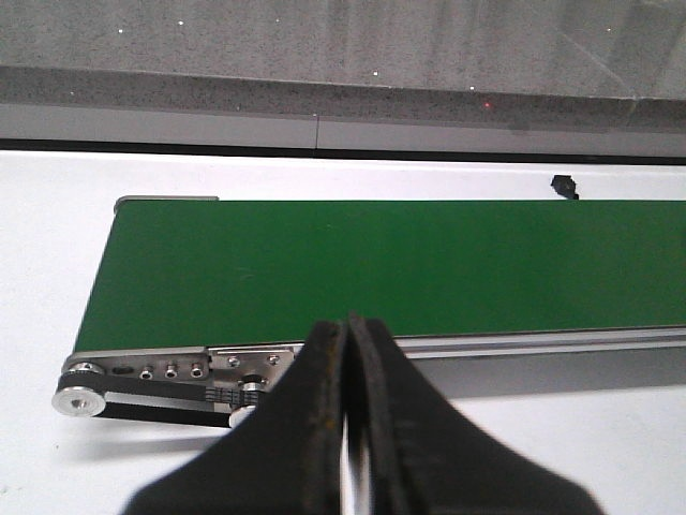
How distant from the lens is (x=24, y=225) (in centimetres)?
48.3

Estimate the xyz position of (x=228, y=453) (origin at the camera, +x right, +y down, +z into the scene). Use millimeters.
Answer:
(-15, 28, 67)

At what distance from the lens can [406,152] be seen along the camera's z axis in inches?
25.50

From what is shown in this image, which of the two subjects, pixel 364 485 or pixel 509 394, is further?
pixel 509 394

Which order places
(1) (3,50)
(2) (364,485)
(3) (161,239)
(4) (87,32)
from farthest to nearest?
(4) (87,32), (1) (3,50), (3) (161,239), (2) (364,485)

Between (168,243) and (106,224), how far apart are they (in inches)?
5.69

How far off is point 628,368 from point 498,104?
1.035 feet

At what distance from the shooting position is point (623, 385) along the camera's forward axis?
0.411m

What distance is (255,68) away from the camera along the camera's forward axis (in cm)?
57.6

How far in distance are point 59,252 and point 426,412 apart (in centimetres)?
46.2

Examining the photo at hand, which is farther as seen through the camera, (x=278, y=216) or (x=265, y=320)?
(x=278, y=216)

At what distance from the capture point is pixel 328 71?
59.1cm

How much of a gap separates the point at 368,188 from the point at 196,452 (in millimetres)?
338

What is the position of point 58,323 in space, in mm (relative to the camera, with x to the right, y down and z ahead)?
(-218, 68, 404)

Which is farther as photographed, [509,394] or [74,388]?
[509,394]

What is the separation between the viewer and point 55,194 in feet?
1.716

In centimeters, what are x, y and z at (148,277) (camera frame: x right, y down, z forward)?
(-13.3, 3.0, 36.0)

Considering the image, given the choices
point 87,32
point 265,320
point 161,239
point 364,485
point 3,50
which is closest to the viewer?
point 364,485

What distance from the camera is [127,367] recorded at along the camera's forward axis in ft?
1.023

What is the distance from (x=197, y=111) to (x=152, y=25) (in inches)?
5.92

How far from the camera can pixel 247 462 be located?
0.210 feet

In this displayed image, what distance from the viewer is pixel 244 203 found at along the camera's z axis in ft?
1.420

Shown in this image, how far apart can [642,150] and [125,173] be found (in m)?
0.642
